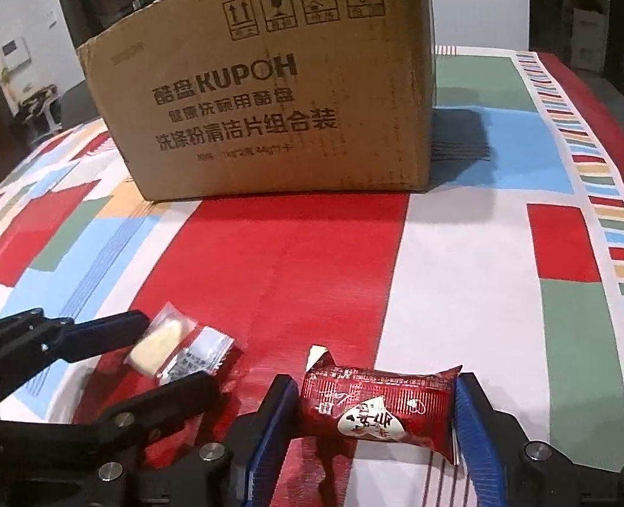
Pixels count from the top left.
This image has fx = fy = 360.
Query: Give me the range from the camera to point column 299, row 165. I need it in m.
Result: 0.225 meters, roughly.
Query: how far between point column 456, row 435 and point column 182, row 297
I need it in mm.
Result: Just about 164 millimeters.
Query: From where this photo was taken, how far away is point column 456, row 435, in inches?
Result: I'd say 3.8 inches.
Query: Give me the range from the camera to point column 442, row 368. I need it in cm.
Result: That's 13.4 centimeters.
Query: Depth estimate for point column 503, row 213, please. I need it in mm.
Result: It's roughly 187 millimeters from the lens.
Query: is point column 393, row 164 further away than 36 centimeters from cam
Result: no
